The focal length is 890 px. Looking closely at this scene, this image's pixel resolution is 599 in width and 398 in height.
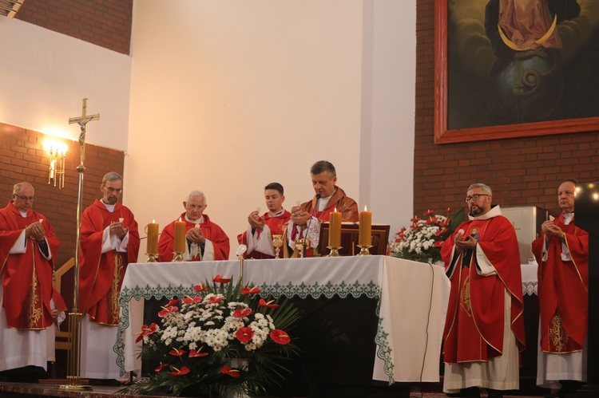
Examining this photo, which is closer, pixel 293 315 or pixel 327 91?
pixel 293 315

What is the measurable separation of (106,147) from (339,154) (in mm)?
3591

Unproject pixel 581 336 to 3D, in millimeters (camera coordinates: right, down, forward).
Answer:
(2524, 1231, 7992)

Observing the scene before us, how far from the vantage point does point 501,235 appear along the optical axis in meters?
8.06

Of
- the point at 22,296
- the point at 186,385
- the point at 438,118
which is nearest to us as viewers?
the point at 186,385

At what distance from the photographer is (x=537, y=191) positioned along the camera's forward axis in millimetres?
10352

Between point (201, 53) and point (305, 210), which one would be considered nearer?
point (305, 210)

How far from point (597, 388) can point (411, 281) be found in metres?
1.51

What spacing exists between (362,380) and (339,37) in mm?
6506

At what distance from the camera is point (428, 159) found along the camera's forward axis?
436 inches

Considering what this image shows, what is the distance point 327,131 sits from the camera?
457 inches

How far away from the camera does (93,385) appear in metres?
9.55

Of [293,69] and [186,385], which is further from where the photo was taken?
[293,69]

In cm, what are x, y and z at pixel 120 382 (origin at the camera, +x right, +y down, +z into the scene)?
(-196, 201, 973)

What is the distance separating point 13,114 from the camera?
1158 cm

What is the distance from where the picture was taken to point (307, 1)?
475 inches

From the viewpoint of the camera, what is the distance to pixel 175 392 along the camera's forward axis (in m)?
6.25

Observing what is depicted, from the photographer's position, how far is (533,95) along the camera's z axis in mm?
10422

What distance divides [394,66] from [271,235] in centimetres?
433

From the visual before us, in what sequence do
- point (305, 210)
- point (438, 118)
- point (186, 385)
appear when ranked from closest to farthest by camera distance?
point (186, 385) → point (305, 210) → point (438, 118)

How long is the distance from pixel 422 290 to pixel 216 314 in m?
1.50

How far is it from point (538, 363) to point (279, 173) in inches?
187

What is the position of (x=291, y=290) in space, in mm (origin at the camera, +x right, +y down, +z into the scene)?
(-61, 665, 6453)
